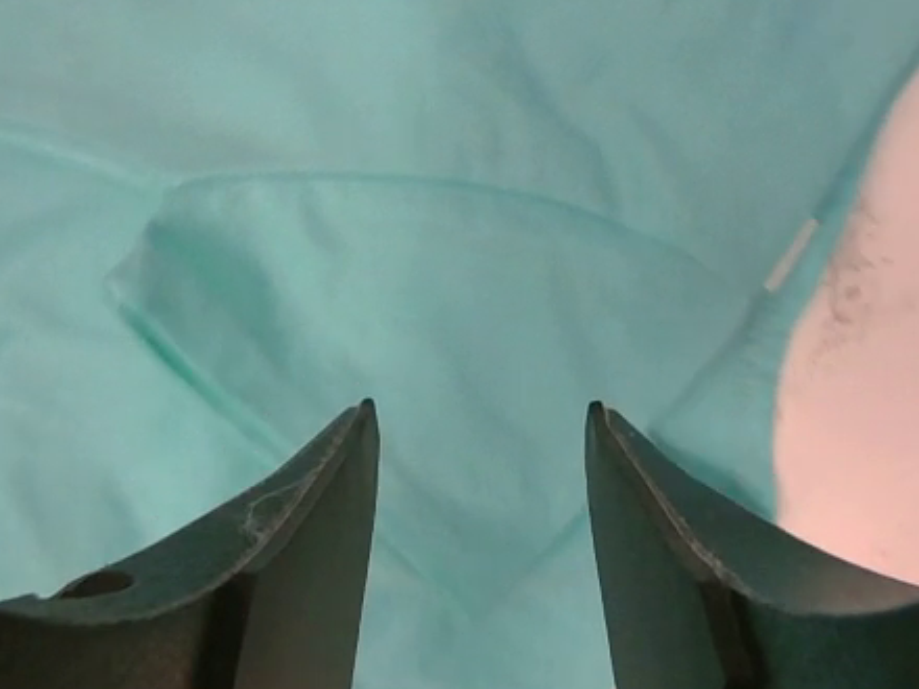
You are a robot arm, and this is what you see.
Where's the teal cloth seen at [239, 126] relative to the claw, left or right? left
How far past the fingertips, in the pointing direction, is the teal cloth? Give it in metres. Digits only. 0.144
